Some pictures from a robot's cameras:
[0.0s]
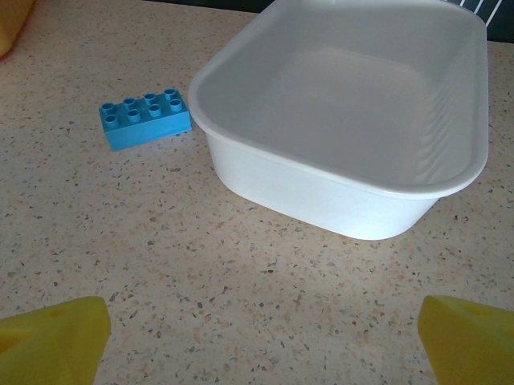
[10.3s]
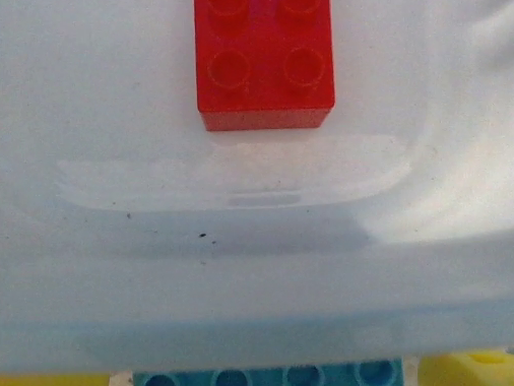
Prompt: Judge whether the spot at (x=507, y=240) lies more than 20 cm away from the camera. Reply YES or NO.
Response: NO

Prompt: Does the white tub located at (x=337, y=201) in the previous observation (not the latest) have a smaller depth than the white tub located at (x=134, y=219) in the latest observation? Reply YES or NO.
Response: NO

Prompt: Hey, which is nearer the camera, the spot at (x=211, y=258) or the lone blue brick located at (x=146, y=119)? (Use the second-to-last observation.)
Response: spot at (x=211, y=258)

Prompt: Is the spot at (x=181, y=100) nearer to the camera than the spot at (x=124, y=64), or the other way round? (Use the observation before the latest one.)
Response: spot at (x=181, y=100)

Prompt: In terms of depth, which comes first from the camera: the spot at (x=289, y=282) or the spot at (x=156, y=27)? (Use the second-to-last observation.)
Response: spot at (x=289, y=282)

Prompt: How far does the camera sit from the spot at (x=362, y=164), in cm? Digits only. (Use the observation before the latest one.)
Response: 23.8

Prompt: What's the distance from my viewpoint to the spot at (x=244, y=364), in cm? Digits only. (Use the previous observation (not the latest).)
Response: 15.2

